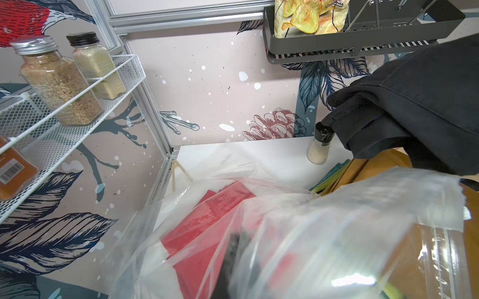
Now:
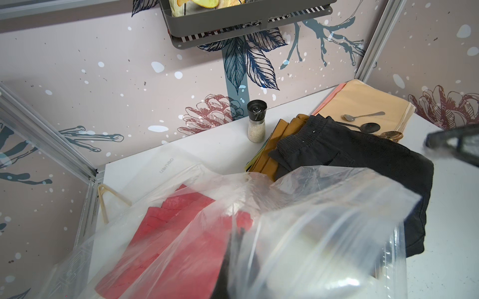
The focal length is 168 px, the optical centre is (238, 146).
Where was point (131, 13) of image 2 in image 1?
[237, 32]
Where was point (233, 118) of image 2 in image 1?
[294, 135]
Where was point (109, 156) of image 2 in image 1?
[184, 140]
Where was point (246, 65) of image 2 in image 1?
[321, 87]
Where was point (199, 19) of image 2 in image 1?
[297, 41]
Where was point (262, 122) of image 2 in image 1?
[327, 144]
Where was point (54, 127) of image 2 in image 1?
[158, 108]
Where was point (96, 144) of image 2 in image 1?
[179, 128]
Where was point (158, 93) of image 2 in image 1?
[236, 97]
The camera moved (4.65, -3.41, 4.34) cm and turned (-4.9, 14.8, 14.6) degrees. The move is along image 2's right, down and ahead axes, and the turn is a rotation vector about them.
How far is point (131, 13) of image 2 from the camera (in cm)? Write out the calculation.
Match in image 1: (237, 32)
Lens distortion: small, but non-square pixels can throw off triangulation
Depth ≈ 40.4 cm
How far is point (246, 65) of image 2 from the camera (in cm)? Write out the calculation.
Match in image 1: (321, 87)
Lens distortion: small, but non-square pixels can throw off triangulation
Depth ≈ 60.3 cm
